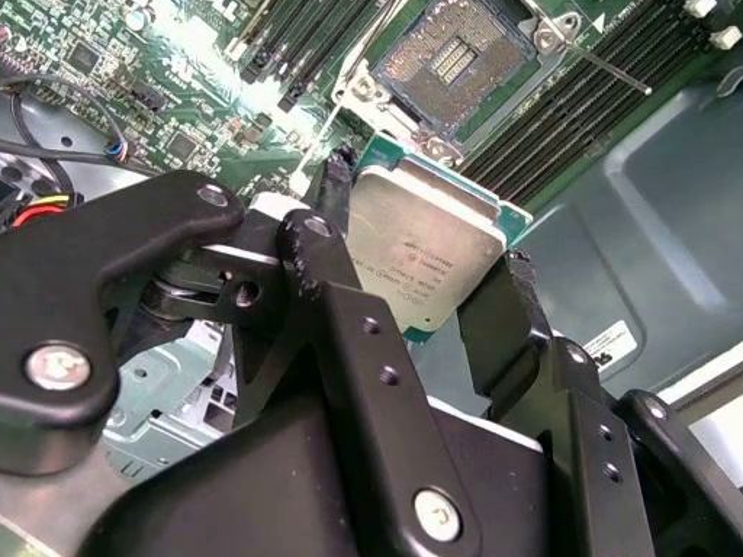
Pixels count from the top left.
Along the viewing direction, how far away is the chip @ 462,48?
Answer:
~26 cm
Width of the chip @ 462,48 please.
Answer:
~6 cm
